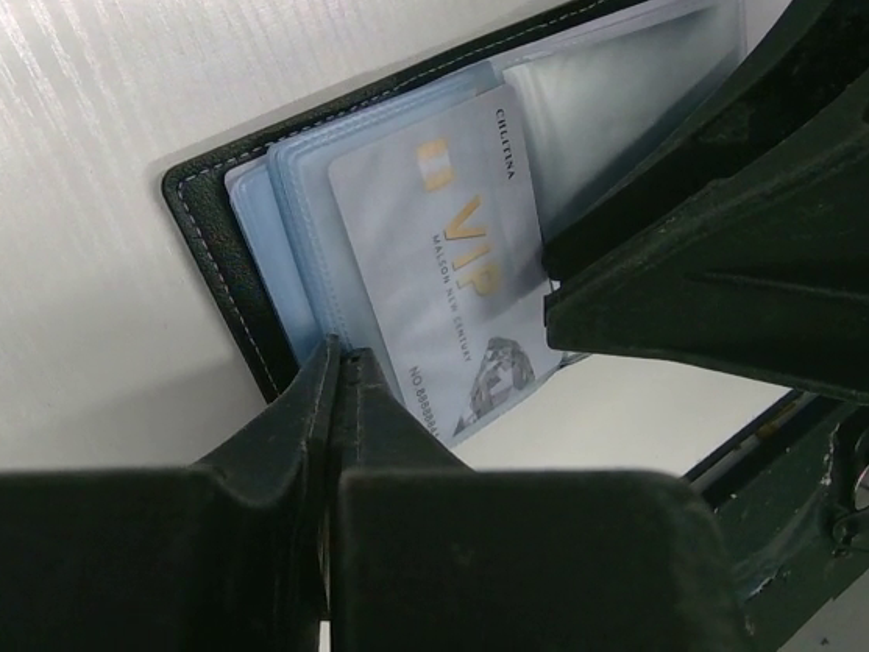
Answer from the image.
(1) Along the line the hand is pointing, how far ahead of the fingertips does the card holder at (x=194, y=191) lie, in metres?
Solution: Roughly 0.02 metres
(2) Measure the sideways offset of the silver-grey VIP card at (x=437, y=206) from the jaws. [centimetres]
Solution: 2 centimetres to the right
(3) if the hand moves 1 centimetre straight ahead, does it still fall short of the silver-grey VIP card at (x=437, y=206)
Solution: Yes
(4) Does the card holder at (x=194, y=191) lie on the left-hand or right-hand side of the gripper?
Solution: Left
